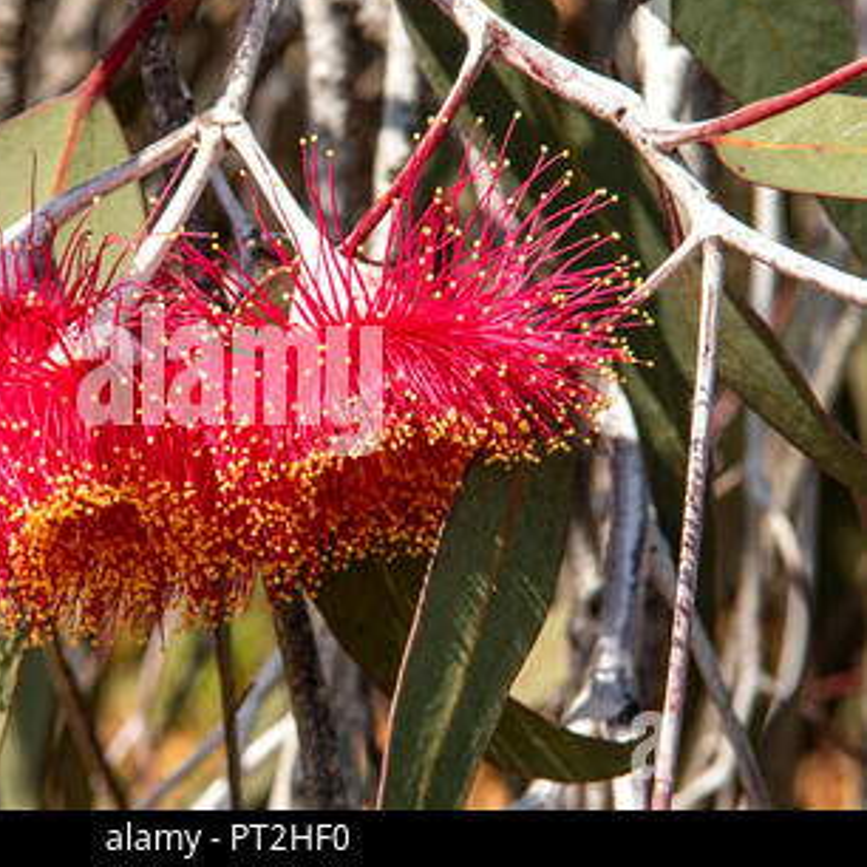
the thin brown stick located at [692, 525] observed depth - 26.0 centimetres
nearer item, the eucalyptus branch located at [709, 675] vs the flower cluster located at [194, 406] - the flower cluster
the green eucalyptus leaf located at [474, 627] distance to camera - 28.7 centimetres
distance between the flower cluster located at [194, 406] and the eucalyptus branch located at [709, 675] - 10.7 centimetres
